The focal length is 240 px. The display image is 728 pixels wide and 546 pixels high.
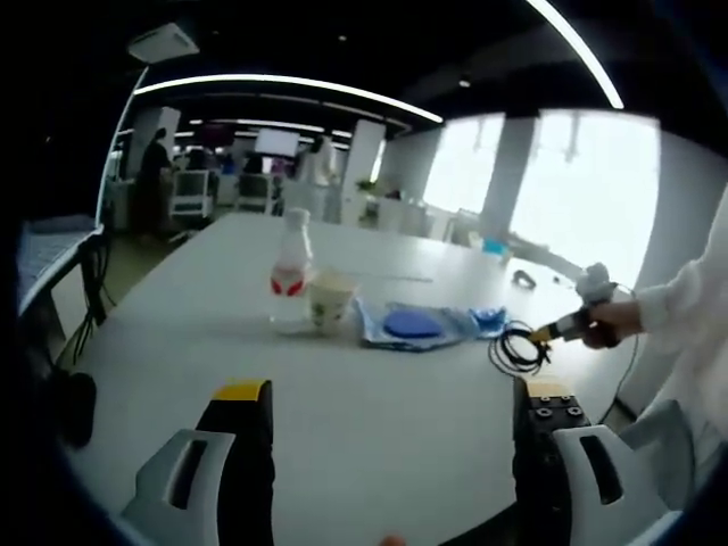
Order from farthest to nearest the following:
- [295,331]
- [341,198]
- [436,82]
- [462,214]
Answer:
[436,82] > [462,214] > [341,198] > [295,331]

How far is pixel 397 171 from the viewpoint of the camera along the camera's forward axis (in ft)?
17.695

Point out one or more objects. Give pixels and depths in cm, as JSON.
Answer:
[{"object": "bottle", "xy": [292, 273], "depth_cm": 29.5}]

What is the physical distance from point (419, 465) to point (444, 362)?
18.8 centimetres

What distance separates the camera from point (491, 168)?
3017 millimetres

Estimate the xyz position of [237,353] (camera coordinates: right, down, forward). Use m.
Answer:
(-0.192, 0.096, 0.262)

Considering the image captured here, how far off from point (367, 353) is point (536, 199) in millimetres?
2951

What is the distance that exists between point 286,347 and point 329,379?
7.9cm

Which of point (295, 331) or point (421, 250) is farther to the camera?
point (421, 250)

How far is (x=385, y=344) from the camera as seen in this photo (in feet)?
1.179

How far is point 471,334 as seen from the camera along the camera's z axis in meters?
0.440

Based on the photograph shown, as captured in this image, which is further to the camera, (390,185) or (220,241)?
(390,185)

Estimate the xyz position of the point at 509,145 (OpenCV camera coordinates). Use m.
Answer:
(1.725, -1.864, 2.684)

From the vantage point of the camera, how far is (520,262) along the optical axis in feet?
5.097

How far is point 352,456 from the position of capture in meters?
0.183

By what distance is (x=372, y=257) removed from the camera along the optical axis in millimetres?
770

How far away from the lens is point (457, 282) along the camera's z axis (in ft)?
2.457

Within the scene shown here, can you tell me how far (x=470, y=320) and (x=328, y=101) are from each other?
5.289 metres
